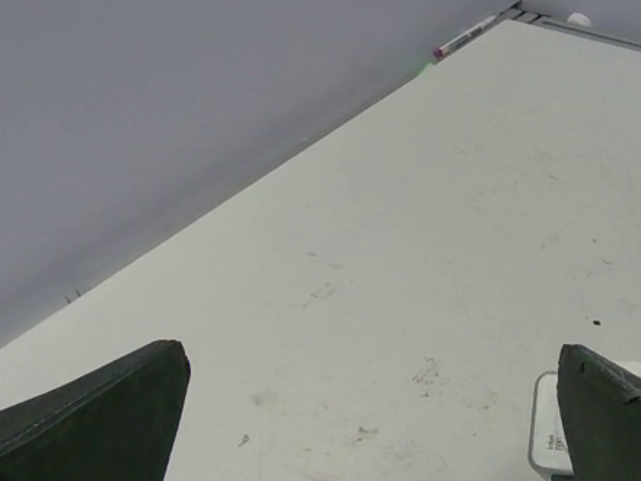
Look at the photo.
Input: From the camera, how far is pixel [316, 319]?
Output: I'd estimate 57 cm.
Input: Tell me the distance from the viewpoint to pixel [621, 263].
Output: Pixel [621, 263] sits about 52 cm away.
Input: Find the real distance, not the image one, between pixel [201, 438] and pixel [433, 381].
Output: It comes to 19 cm.
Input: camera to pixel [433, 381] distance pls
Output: It's 49 cm away.
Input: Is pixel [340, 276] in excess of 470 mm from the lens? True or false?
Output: true
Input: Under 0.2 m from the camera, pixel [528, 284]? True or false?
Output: false
